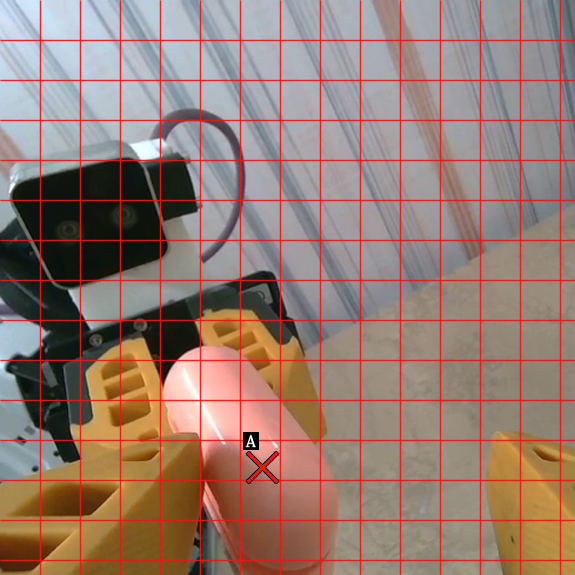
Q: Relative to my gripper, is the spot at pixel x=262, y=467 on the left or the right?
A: Left.
